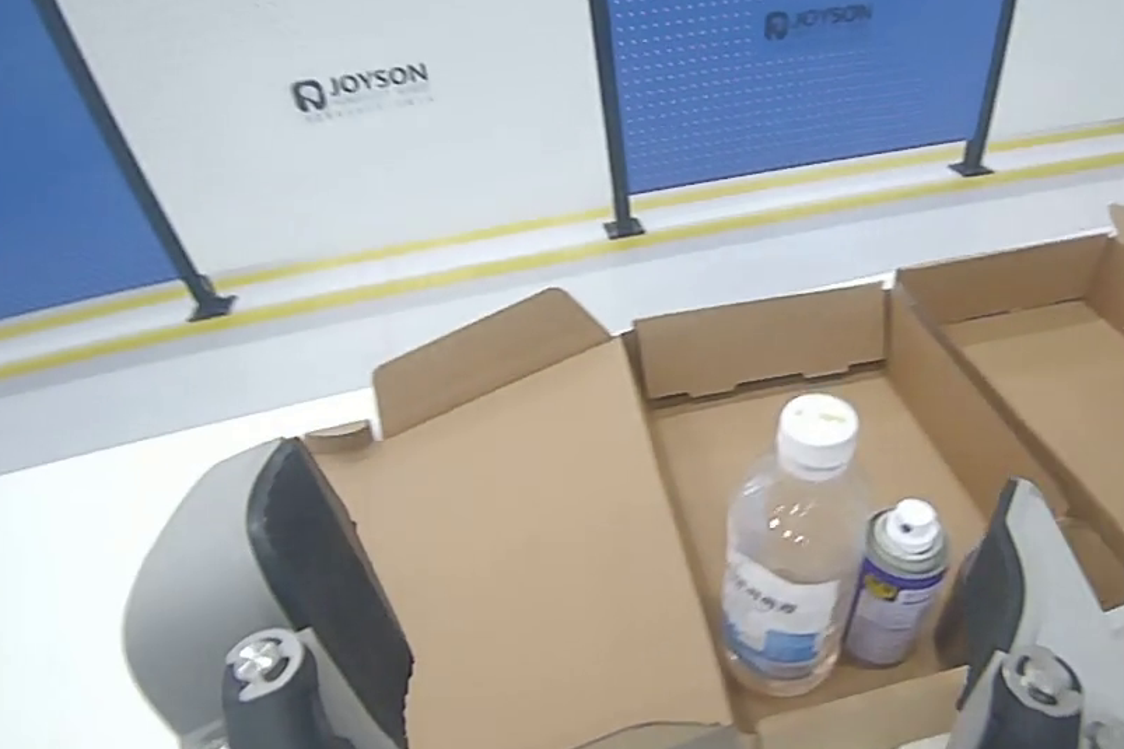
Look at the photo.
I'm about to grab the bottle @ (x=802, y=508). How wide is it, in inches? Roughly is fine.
Best guess: 2 in.
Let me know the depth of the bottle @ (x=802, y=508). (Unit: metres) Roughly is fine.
0.28 m.
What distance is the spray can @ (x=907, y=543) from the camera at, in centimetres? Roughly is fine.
About 31 cm from the camera.
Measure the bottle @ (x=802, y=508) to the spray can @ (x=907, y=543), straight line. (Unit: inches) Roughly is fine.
3 in or so.
